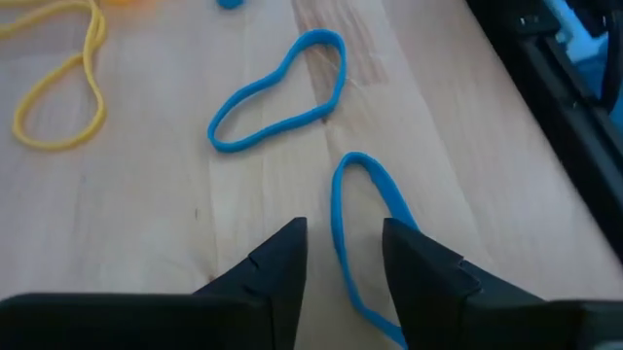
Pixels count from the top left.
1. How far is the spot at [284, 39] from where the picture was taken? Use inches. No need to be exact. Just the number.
6
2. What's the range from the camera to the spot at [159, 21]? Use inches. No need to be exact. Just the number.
6
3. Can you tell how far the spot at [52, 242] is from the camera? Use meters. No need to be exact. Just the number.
0.11
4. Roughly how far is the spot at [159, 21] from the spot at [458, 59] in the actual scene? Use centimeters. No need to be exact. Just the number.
14
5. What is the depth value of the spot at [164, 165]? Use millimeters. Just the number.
119
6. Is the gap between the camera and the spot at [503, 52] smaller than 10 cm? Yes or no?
no
